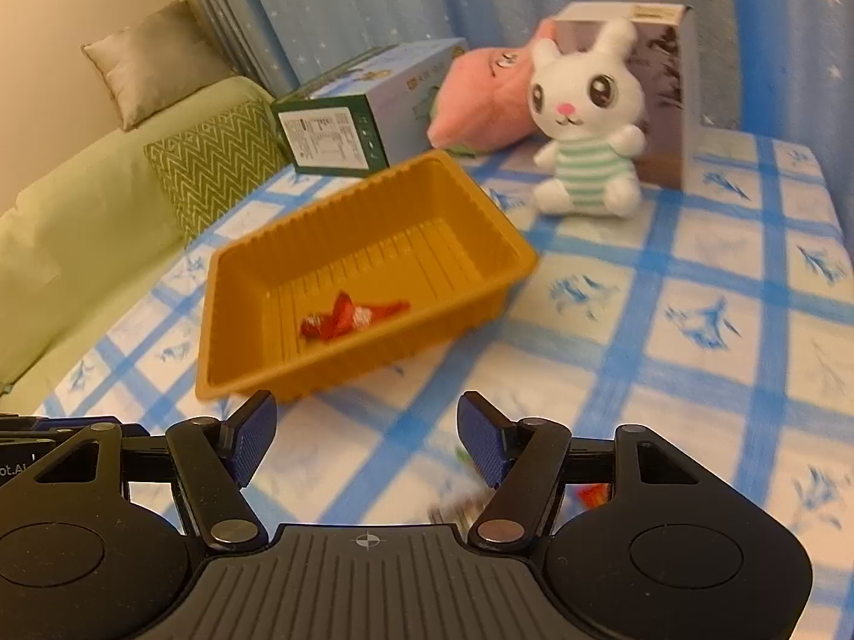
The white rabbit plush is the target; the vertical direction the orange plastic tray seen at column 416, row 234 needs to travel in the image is up.
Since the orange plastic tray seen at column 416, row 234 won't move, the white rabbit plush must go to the left in the image to meet it.
